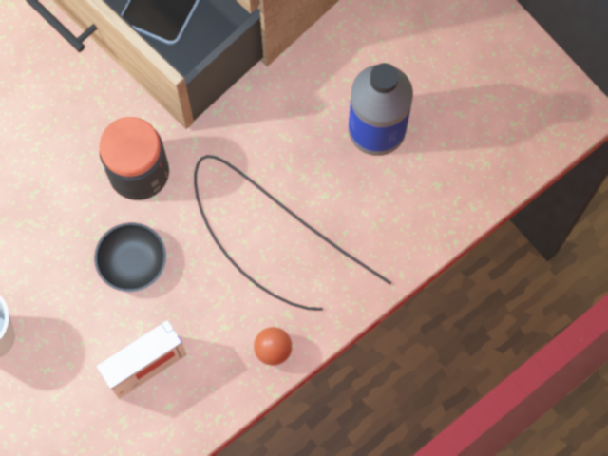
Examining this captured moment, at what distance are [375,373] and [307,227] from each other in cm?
62.7

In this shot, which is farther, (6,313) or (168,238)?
(168,238)

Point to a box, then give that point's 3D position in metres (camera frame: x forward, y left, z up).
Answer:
(142,360), at (1.507, 0.171, -0.141)

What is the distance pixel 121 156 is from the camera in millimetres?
1543

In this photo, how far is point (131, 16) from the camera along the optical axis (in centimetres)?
167.9

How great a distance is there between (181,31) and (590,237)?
0.87m

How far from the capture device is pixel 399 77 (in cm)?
153.3

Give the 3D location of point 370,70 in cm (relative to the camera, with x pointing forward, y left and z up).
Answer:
(154.2, -7.2, 17.1)

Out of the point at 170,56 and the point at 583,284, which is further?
the point at 583,284

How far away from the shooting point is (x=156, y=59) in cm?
152.6

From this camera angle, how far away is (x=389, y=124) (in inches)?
61.07

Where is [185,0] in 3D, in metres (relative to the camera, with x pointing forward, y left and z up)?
(1.685, 0.141, 0.270)

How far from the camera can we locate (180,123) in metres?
1.65

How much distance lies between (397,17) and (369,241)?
28.1cm

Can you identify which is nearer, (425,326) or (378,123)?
(378,123)

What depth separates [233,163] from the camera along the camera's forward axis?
5.394 ft

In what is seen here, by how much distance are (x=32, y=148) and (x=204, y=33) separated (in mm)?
243

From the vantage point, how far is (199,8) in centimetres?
169.1
